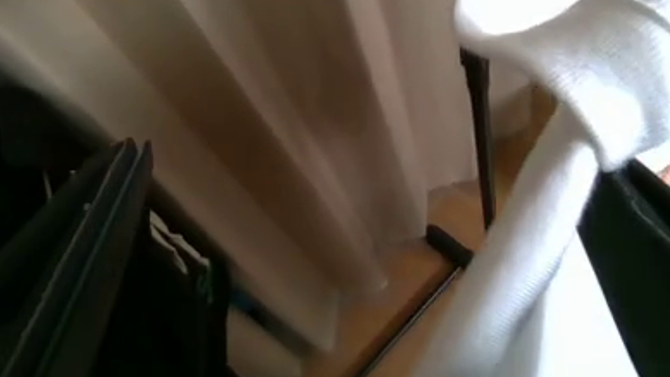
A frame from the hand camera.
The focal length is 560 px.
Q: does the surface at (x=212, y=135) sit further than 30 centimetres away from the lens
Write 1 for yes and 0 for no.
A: 1
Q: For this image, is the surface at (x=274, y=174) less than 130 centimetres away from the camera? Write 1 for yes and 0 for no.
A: 1
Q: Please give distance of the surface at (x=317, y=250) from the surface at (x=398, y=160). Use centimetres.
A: 24.7
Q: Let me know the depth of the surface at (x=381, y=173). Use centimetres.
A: 108.0
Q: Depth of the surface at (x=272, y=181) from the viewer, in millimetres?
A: 896
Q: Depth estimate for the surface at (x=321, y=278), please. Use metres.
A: 1.254
